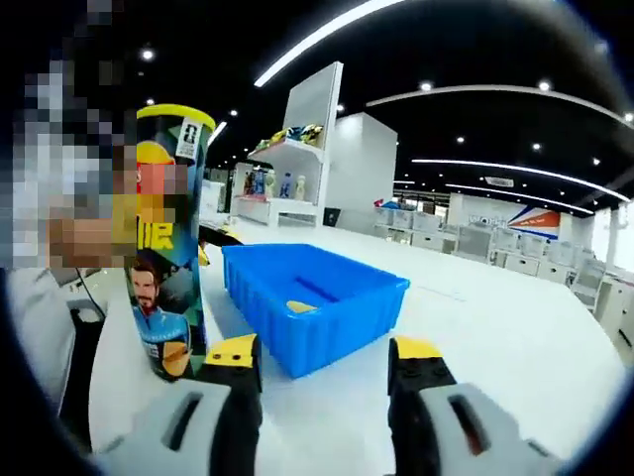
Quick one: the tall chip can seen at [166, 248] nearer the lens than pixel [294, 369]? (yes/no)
Yes.
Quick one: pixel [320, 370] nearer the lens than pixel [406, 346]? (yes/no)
No.
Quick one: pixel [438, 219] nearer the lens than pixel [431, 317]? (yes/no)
No.
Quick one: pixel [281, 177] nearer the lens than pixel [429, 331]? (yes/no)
No.
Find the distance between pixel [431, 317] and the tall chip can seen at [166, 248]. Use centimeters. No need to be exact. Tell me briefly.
Estimated: 35 cm.
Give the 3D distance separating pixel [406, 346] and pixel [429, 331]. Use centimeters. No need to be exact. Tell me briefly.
About 21 cm.
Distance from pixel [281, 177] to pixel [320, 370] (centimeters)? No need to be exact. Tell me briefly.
Just about 156 cm.
